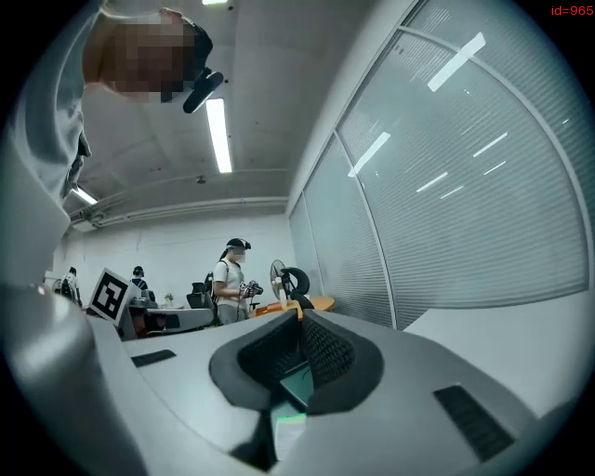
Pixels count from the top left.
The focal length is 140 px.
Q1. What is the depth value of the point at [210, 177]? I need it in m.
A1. 3.01 metres

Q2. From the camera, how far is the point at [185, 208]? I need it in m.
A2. 2.68 metres

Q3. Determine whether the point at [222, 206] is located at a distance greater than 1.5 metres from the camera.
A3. yes

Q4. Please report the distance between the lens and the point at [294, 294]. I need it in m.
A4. 0.74 metres

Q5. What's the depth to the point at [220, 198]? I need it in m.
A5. 3.29 metres

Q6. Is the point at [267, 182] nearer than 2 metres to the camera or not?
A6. no

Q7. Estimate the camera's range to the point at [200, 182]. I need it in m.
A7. 2.24 metres

